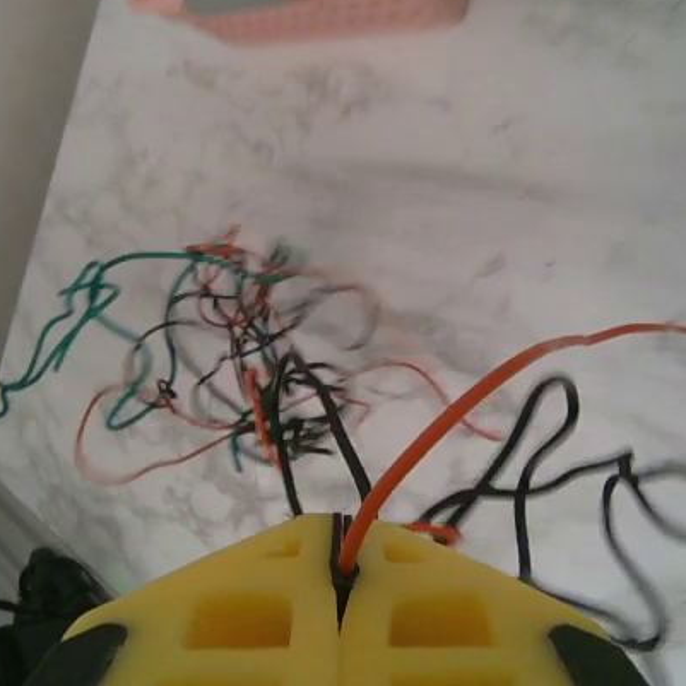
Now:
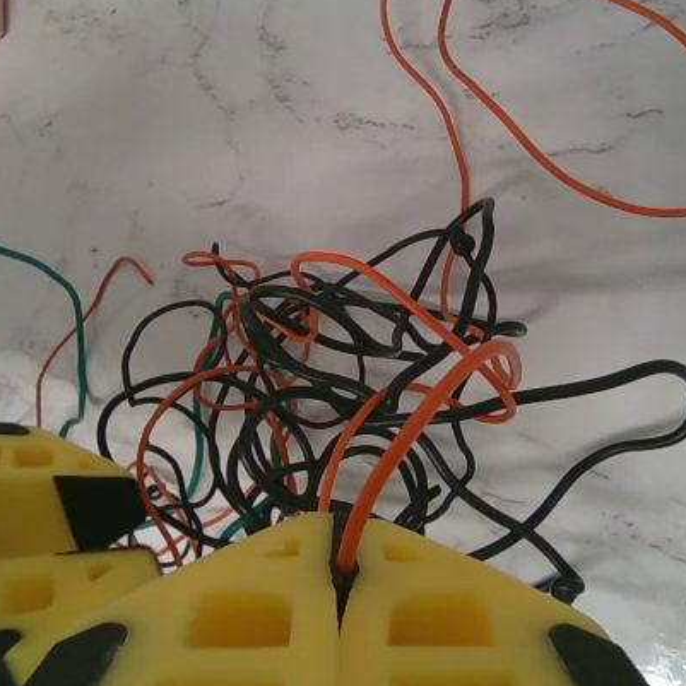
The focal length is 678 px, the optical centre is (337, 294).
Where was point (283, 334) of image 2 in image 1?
moved
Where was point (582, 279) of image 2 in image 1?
out of view
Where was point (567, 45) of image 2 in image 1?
out of view
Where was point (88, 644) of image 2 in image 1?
on the gripper
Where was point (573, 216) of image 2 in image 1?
out of view
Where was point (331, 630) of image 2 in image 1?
on the gripper
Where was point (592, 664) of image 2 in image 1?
on the gripper
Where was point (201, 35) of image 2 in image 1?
out of view
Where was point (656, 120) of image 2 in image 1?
out of view
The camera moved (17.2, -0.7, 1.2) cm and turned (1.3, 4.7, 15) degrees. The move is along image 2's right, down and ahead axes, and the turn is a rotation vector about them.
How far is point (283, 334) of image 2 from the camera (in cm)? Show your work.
Match in image 1: it moved, so can't triangulate
Estimated depth ≈ 22.7 cm
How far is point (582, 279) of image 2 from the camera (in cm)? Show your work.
Match in image 1: out of view, so can't triangulate
Estimated depth ≈ 17.5 cm
